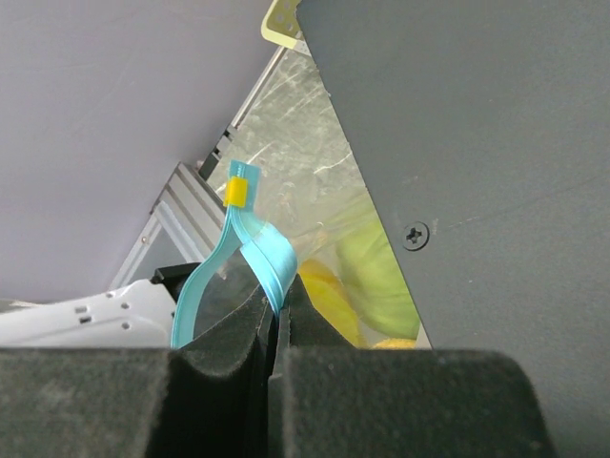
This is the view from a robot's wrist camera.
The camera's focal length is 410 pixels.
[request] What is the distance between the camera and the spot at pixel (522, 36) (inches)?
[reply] 3.0 inches.
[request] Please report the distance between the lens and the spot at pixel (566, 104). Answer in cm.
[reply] 6.8 centimeters.
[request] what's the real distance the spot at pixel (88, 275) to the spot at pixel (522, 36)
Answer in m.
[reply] 0.691 meters.
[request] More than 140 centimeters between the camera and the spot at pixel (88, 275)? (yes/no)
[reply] No.
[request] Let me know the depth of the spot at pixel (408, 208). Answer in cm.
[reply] 8.2 centimeters.
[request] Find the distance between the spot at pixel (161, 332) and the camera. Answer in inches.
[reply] 12.1 inches.
